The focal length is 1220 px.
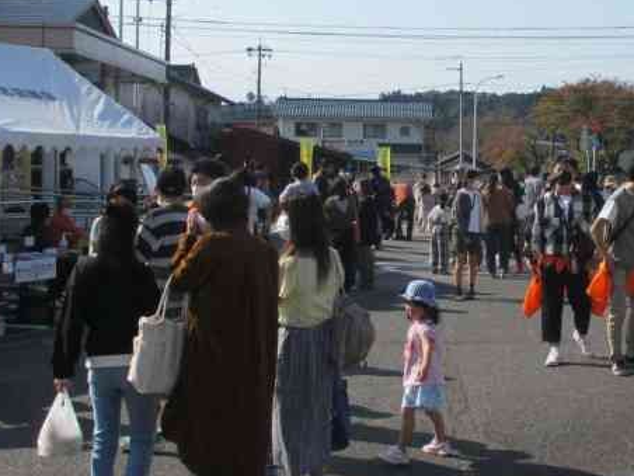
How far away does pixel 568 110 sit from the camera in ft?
197

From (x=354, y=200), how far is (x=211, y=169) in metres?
8.98

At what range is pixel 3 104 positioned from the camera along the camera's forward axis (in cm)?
1508

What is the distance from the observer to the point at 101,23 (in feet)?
75.7

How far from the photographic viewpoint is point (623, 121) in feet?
192

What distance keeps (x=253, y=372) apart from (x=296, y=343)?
788 mm

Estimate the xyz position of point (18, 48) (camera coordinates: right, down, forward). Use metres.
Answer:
(-4.08, -2.62, 17.28)

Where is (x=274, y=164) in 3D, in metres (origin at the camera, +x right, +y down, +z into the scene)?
(-1.59, -2.77, 46.55)

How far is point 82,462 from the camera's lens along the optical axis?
770 cm

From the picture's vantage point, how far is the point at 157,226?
802 cm

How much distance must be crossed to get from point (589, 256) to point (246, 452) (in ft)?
19.5

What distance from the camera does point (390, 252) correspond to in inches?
1090

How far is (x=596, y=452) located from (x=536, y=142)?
56.3 meters

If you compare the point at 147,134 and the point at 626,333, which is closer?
the point at 626,333

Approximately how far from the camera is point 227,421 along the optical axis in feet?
18.3

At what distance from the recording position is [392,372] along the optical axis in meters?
10.9

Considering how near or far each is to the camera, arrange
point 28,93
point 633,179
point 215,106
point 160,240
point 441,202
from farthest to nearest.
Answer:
point 215,106 > point 441,202 > point 28,93 > point 633,179 > point 160,240

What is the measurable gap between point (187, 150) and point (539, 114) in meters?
22.2

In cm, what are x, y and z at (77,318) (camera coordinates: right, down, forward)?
(-114, 38, 604)

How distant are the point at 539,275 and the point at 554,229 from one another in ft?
1.54

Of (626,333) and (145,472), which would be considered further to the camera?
(626,333)

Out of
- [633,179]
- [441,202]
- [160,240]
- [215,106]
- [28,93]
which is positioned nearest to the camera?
[160,240]

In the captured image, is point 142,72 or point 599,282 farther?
point 142,72
